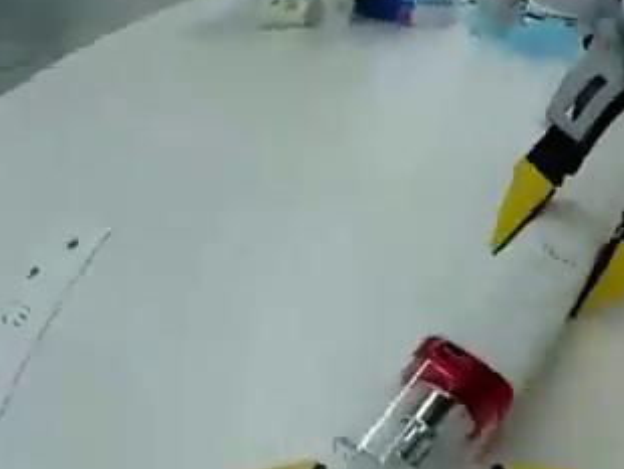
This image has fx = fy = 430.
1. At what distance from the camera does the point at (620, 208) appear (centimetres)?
24.7 cm
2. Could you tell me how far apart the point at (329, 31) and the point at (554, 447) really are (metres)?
0.655 m
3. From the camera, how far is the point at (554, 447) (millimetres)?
131 mm
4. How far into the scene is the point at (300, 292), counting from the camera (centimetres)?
20.9 cm
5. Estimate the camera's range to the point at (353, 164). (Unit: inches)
11.8 in
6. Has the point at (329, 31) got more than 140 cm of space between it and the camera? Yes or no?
no
